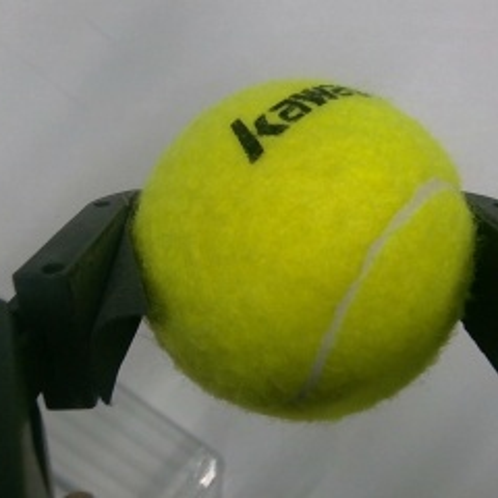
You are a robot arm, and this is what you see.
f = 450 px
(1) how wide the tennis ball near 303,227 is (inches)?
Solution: 2in
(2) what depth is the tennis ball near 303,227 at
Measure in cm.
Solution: 6cm
